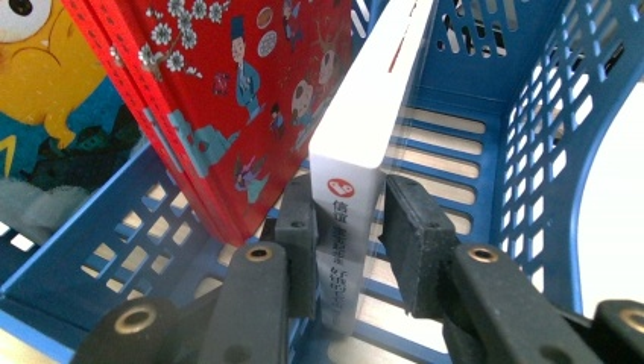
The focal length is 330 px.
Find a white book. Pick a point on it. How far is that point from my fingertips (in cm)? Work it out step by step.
Where the fingertips would meet: at (347, 200), depth: about 11.2 cm
White book: at (350, 140), depth: about 7.0 cm
Ahead = object depth - fingertip depth = 7.0 - 11.2 = -4.2 cm
Right of the fingertips: about -0.3 cm
Down from the fingertips: about -1.5 cm
Total distance = sqrt(ahead^2 + right^2 + down^2) = sqrt((-4.2)^2 + (-0.3)^2 + (-1.5)^2) = 4.5 cm
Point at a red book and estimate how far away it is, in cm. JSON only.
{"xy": [236, 64], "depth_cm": 14.6}
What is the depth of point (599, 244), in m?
0.20
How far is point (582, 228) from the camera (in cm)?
20.7
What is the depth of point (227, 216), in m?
0.18
